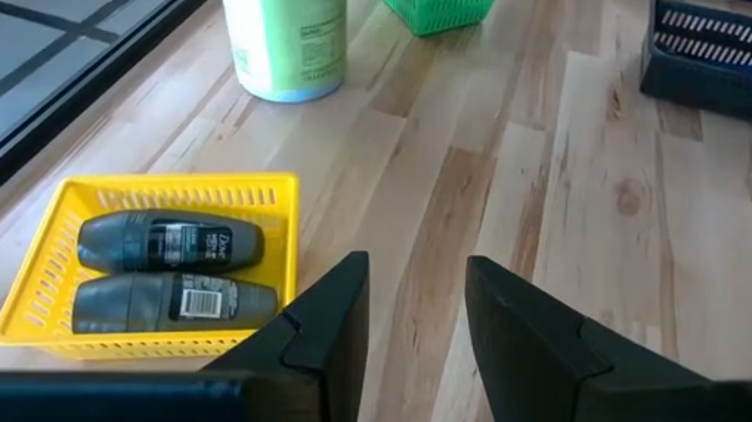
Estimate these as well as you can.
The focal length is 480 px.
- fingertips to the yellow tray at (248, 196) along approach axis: 0.21 metres
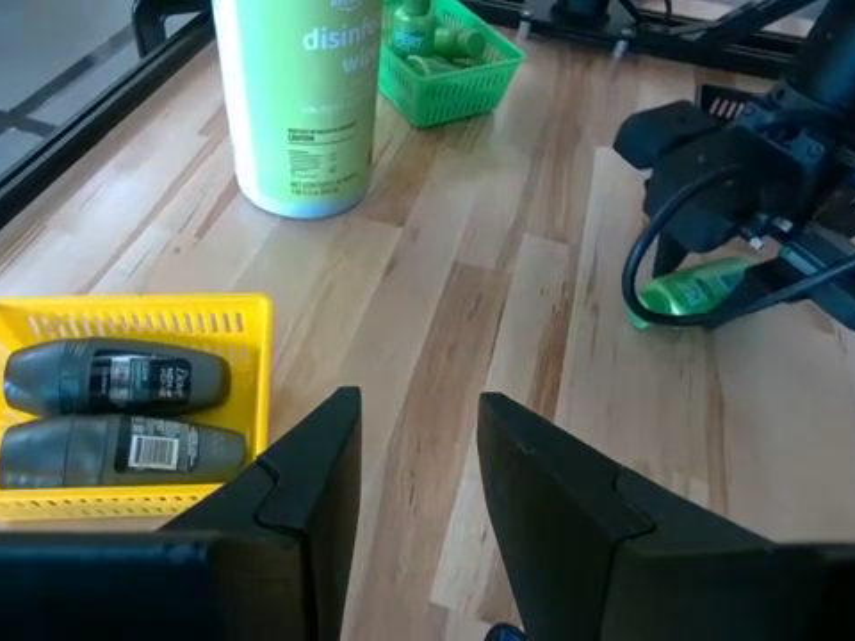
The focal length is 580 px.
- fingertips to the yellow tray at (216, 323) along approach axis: 0.21 metres
